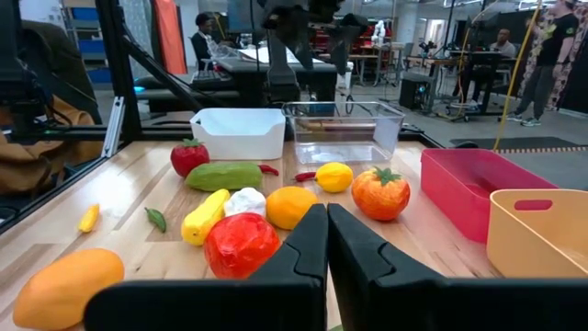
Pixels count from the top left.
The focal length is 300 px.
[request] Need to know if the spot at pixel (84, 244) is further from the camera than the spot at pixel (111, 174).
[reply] No.
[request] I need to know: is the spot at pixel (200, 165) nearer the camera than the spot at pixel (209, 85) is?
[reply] Yes.
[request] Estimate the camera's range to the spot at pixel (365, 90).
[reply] Approx. 465.1 cm.
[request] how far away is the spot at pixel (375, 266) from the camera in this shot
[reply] Approx. 6.2 cm.
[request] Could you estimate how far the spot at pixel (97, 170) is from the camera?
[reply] Approx. 56.4 cm.
